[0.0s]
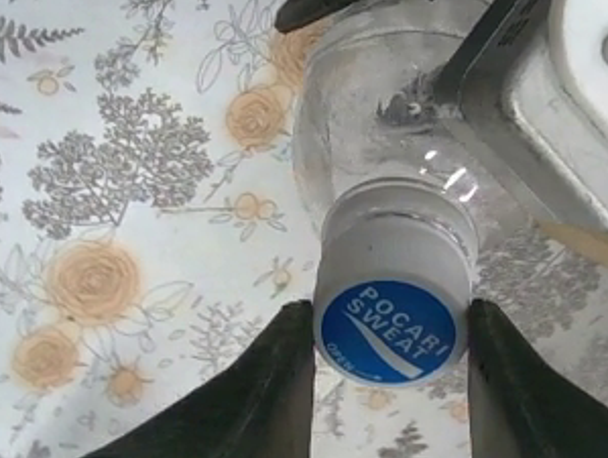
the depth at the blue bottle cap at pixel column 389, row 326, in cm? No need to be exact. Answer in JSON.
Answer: {"estimate_cm": 14}
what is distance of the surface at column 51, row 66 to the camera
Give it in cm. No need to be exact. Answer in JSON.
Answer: {"estimate_cm": 35}
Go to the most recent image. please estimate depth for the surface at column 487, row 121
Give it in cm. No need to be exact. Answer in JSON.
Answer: {"estimate_cm": 13}
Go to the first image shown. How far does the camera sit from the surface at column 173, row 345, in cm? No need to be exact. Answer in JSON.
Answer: {"estimate_cm": 40}
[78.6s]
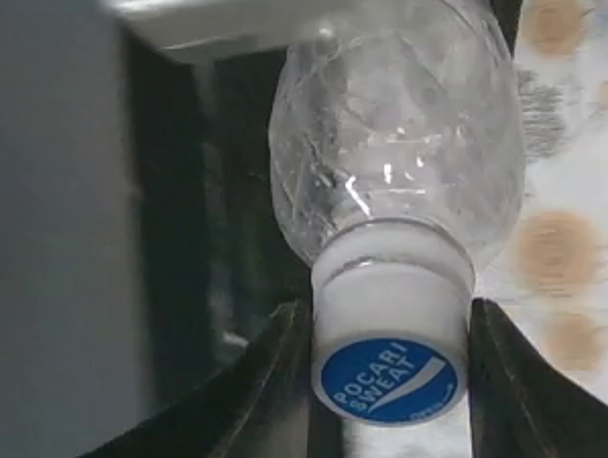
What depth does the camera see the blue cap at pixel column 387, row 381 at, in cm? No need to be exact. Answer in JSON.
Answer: {"estimate_cm": 14}
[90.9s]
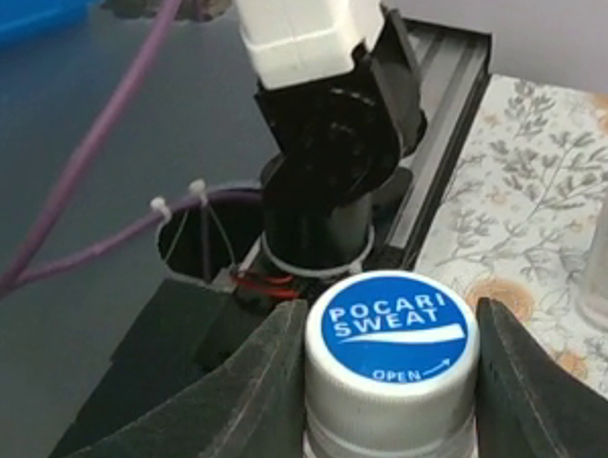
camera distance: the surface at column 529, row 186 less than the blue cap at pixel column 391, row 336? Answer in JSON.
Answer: {"estimate": false}
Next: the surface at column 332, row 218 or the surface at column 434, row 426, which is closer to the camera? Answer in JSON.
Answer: {"estimate": "surface at column 434, row 426"}
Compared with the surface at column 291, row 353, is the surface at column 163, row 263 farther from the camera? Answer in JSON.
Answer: {"estimate": true}
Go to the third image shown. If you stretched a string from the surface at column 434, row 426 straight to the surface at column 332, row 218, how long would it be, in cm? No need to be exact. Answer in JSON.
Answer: {"estimate_cm": 30}
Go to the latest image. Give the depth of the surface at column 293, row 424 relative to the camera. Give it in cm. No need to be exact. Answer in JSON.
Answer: {"estimate_cm": 12}
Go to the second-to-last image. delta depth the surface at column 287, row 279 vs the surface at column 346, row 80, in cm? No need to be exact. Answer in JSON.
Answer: {"estimate_cm": 25}
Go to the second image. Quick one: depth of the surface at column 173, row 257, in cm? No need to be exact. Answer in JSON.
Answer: {"estimate_cm": 45}
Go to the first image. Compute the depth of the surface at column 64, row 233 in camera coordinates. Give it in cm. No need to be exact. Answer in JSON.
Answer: {"estimate_cm": 37}
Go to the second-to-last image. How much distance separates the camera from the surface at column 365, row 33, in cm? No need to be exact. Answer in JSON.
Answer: {"estimate_cm": 18}
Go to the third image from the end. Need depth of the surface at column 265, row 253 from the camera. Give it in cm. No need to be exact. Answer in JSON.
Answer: {"estimate_cm": 40}
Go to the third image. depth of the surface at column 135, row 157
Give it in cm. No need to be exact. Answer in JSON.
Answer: {"estimate_cm": 57}
